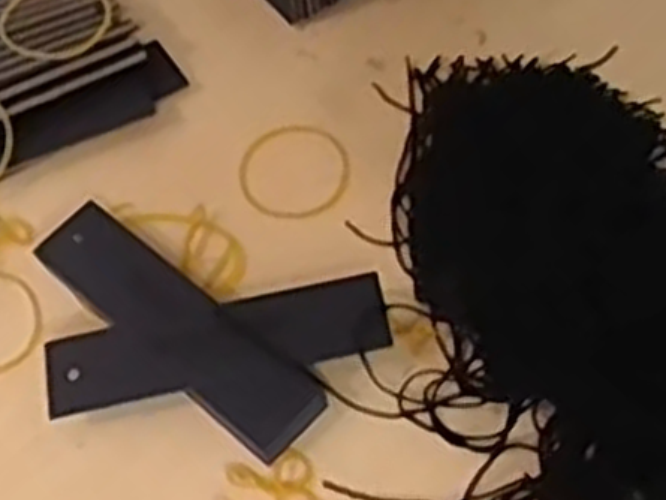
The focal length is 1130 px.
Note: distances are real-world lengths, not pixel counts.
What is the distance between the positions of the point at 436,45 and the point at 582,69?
0.215 ft

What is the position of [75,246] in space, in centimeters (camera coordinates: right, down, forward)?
(-10.0, -0.1, 44.2)

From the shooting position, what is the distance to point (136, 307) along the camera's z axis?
427 mm

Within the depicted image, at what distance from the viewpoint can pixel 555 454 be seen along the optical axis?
394mm

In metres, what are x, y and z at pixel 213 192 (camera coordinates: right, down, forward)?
(-0.049, -0.024, 0.470)

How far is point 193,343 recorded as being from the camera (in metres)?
0.418

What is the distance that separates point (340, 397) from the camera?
414 mm

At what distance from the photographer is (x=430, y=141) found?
0.470m

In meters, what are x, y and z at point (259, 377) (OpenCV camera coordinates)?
(-0.026, 0.047, 0.410)

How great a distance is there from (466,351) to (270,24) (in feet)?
0.631

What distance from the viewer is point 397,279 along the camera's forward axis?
0.441 m

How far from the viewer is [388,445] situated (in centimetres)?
40.4

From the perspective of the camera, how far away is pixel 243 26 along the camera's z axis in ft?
1.711

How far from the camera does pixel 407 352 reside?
0.421m

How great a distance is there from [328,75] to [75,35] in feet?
0.364
